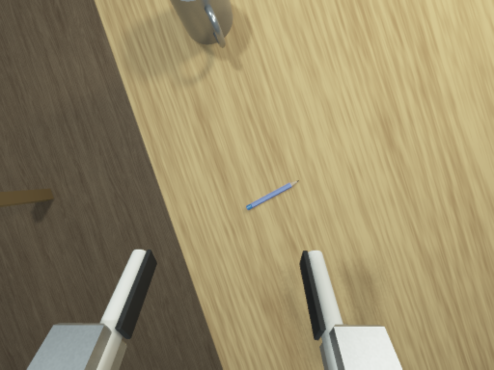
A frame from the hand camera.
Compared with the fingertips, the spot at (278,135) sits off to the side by 6.3 cm right.
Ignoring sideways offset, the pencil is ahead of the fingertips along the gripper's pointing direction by 21.4 cm.
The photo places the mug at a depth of 32.4 cm.
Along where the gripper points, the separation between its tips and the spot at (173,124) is 30.4 cm.
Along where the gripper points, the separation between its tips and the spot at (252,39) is 38.0 cm.
